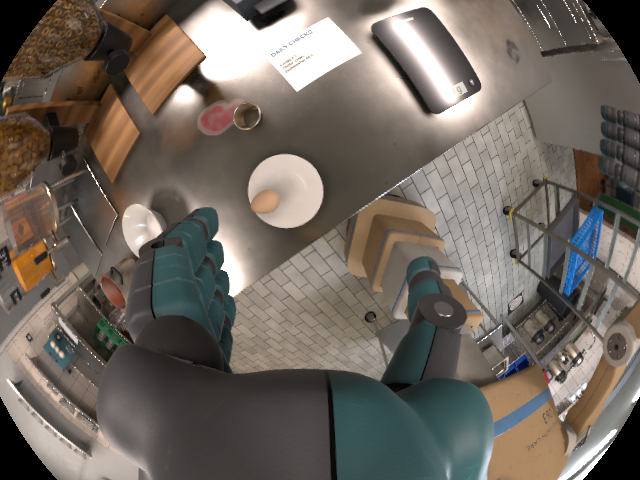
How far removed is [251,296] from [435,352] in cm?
171.1

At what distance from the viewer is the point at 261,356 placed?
197.7cm

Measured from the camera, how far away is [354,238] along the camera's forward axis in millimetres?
1213

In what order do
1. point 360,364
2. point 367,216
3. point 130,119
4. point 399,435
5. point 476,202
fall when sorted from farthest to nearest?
1. point 360,364
2. point 476,202
3. point 367,216
4. point 130,119
5. point 399,435

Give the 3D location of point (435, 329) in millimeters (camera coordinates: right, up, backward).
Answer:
(57, -44, -89)

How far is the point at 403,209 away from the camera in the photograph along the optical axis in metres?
1.14

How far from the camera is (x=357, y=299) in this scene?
165.5 centimetres

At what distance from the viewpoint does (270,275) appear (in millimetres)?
1542

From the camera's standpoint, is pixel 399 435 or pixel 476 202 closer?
pixel 399 435

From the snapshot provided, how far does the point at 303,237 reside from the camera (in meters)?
0.44

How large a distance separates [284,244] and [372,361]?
2.18 metres

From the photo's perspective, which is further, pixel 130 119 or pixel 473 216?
pixel 473 216

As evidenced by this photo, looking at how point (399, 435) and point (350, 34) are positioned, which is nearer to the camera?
point (399, 435)

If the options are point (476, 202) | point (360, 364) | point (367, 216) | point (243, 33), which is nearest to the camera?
point (243, 33)

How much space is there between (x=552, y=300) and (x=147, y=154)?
11.773 feet

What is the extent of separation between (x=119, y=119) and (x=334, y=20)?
52.0cm

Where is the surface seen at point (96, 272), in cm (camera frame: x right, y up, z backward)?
(-81.3, -11.8, -46.9)

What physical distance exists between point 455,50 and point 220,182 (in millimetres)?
564

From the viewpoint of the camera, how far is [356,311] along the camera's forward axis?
170.9cm

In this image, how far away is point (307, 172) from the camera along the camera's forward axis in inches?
14.63

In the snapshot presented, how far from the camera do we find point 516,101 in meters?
0.29

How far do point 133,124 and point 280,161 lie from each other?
37.4 cm

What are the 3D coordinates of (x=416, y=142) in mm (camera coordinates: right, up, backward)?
(188, 190, -359)
